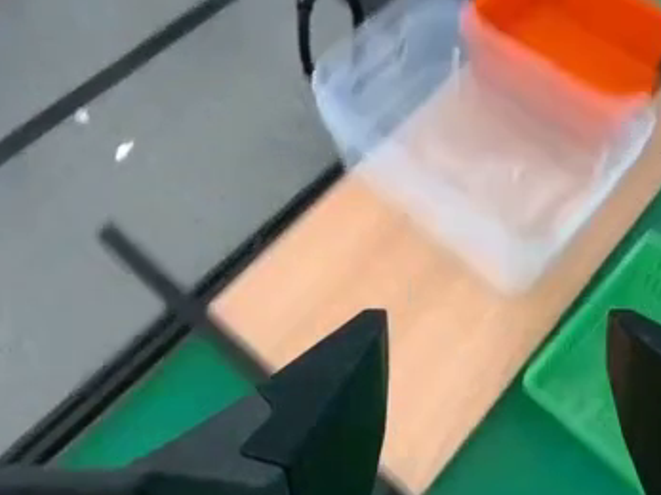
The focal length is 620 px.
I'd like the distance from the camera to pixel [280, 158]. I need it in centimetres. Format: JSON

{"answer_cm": 156.5}

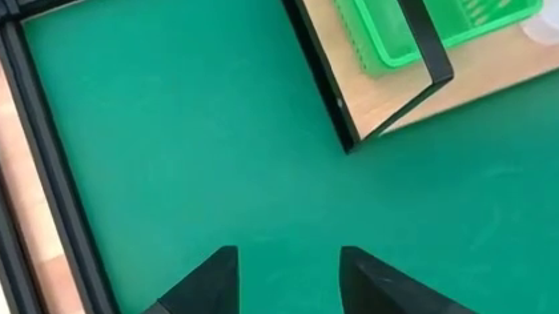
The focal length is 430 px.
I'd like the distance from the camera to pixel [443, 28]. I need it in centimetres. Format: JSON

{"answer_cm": 34.6}

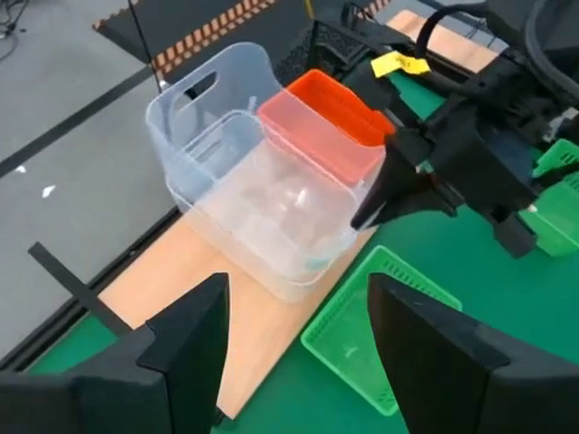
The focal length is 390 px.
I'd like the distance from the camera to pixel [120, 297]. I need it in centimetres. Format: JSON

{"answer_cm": 41.2}

